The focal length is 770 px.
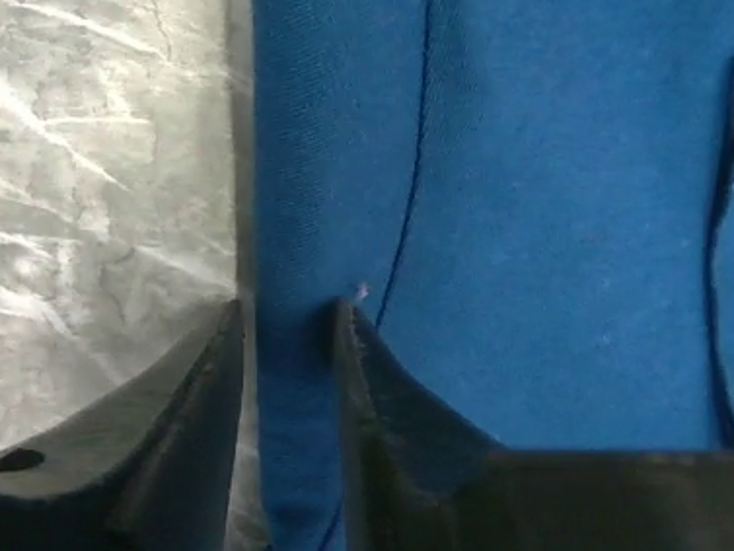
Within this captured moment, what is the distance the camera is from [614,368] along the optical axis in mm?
176

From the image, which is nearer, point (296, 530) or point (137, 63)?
point (137, 63)

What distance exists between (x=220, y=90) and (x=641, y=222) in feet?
0.30

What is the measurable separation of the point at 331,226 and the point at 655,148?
0.07 m

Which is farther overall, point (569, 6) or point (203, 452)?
point (569, 6)

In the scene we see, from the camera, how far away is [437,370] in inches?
6.50

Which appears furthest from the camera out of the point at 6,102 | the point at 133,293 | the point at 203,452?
the point at 133,293

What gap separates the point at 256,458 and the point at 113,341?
0.04 meters

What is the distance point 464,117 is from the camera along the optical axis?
144mm

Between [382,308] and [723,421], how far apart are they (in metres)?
0.09

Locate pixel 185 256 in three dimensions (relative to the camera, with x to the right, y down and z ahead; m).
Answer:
(-0.035, -0.004, 0.146)

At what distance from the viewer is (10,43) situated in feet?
0.40

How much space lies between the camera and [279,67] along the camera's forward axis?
0.13 metres

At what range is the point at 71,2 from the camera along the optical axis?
123mm

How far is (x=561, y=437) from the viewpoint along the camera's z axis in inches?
7.13

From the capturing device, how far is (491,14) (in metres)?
0.14

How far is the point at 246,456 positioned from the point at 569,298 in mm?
76

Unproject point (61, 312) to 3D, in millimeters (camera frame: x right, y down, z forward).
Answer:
(-59, 7, 144)

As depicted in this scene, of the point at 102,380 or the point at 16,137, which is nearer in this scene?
the point at 16,137

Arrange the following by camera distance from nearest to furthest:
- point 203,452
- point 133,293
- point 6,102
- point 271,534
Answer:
point 203,452 → point 6,102 → point 133,293 → point 271,534

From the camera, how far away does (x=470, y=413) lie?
0.17 meters

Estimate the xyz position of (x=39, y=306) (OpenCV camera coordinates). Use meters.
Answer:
(-0.062, 0.006, 0.142)
